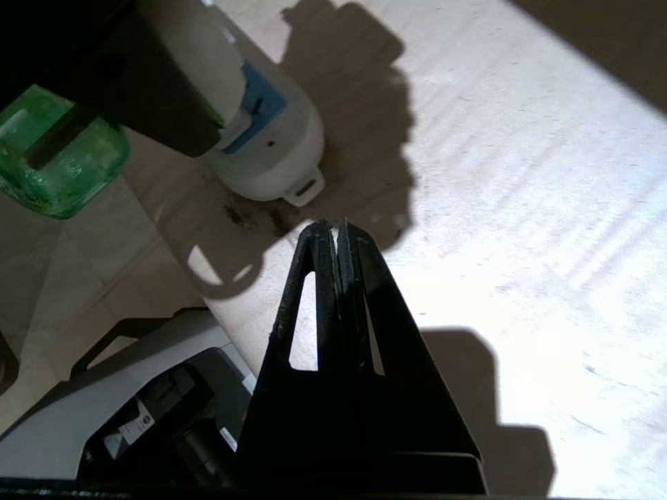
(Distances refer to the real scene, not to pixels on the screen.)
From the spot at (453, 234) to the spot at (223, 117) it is 11 centimeters.
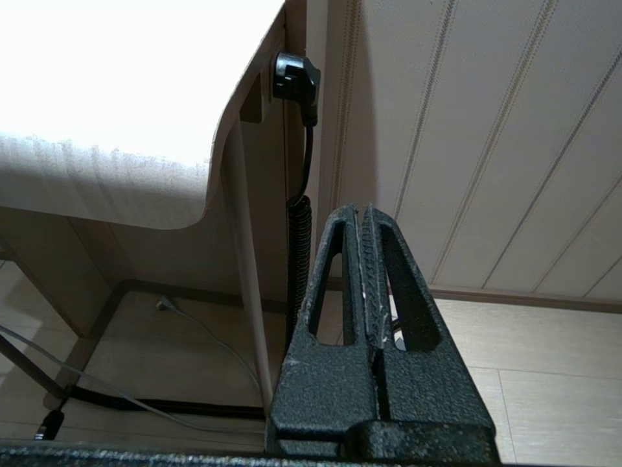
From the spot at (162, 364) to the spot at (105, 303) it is 21 centimeters.
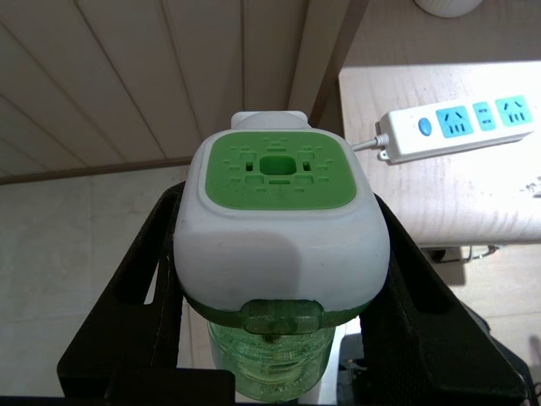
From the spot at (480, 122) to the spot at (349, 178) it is 39 centimeters.
